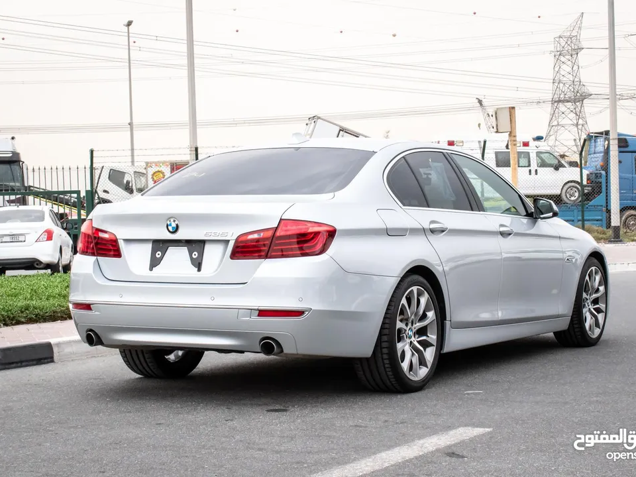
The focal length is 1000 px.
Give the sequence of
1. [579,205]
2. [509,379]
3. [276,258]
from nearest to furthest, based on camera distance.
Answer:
[276,258] → [509,379] → [579,205]

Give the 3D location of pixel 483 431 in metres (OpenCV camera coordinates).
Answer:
(0.81, 0.94, 4.87)

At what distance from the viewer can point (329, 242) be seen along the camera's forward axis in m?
5.45

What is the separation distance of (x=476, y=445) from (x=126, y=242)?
2.43 m

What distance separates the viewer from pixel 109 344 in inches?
231

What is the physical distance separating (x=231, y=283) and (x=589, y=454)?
83.1 inches

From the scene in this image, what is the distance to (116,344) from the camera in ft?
19.2

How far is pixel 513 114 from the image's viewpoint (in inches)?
716

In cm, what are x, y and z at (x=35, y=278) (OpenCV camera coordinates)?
(-421, 60, 1497)

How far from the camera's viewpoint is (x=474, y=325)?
660 centimetres

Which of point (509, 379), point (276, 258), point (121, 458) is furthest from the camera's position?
point (509, 379)

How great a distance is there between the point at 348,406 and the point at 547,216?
8.95 feet

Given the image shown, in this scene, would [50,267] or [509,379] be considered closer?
[509,379]

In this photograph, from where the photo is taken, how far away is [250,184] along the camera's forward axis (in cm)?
605

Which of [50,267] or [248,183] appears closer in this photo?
[248,183]

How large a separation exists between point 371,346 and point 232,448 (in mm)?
1246

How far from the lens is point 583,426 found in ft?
16.2

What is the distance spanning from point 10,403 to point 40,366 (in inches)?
69.9

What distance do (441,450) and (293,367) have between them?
2.84 metres

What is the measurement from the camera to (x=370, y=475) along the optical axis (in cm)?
409

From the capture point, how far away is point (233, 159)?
659cm

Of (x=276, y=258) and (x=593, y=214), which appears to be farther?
(x=593, y=214)

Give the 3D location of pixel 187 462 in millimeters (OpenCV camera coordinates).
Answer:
(-573, 982, 4397)
